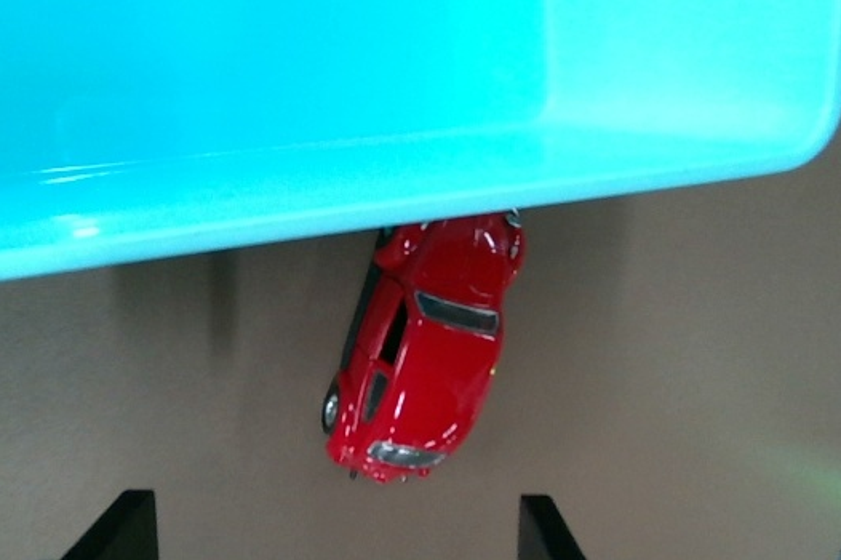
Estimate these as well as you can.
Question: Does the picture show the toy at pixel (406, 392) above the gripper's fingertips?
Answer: Yes.

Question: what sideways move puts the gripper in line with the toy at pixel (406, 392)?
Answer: Right: 18 mm.

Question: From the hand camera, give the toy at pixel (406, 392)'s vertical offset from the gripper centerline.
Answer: Up: 25 mm.

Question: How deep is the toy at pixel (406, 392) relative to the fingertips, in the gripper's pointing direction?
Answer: Around 22 mm.

